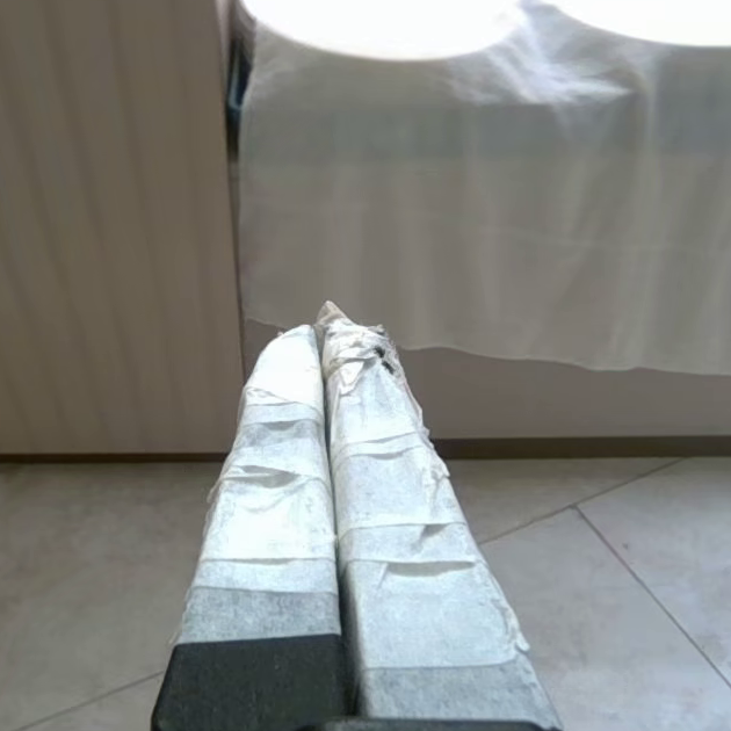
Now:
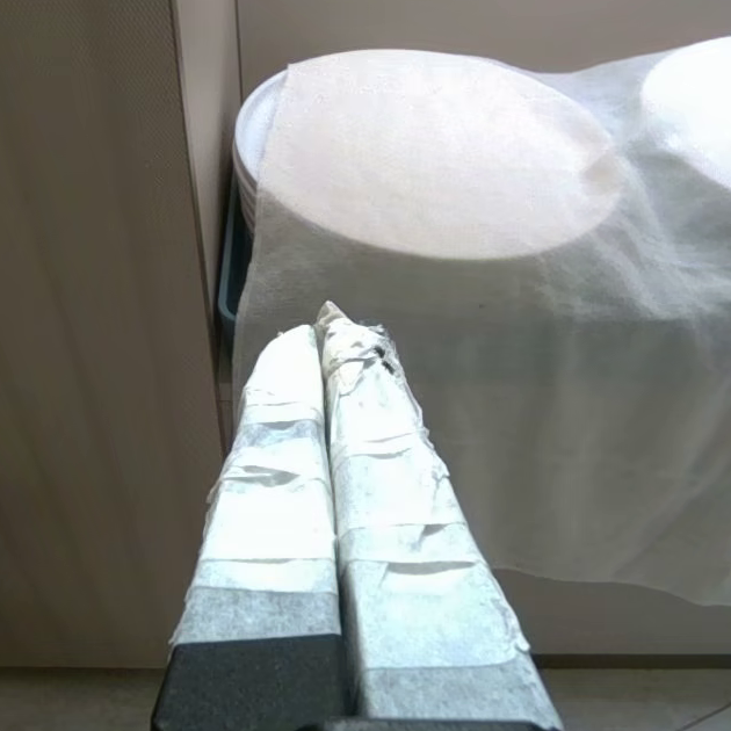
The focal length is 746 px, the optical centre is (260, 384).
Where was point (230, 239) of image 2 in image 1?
[237, 59]
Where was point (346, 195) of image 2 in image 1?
[318, 25]
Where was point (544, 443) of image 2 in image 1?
[461, 211]
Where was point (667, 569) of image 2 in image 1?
[565, 335]
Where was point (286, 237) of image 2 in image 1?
[275, 52]
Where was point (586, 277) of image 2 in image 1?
[482, 76]
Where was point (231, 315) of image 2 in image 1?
[238, 106]
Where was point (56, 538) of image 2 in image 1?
[106, 309]
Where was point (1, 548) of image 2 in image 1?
[64, 320]
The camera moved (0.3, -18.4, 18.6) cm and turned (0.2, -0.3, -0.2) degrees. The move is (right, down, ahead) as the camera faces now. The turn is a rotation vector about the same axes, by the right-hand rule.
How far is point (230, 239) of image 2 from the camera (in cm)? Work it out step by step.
Match in image 1: (237, 59)
Lens distortion: small
Corrected for the turn = (237, 59) rotated by (-0.2, 0.3, 0.2) degrees = (242, 62)
Parallax in y = 62 - 239 = -177 px
Pixels from centre = 62 - 384 = -322 px
Depth = (focal length × move down - pixels from centre × move ahead) / parallax = (746 × (-18.4) - (-322) × 18.6) / (-177) = (-13726.4 - (-5989.2)) / (-177) = -7737.2 / (-177) = 43.7 cm
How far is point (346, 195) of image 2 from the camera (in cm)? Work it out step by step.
Match in image 1: (318, 25)
Lens distortion: small
Corrected for the turn = (318, 25) rotated by (-0.2, 0.3, 0.2) degrees = (323, 28)
Parallax in y = 28 - 195 = -167 px
Pixels from centre = 28 - 384 = -356 px
Depth = (focal length × move down - pixels from centre × move ahead) / parallax = (746 × (-18.4) - (-356) × 18.6) / (-167) = (-13726.4 - (-6621.6)) / (-167) = -7104.8 / (-167) = 42.5 cm
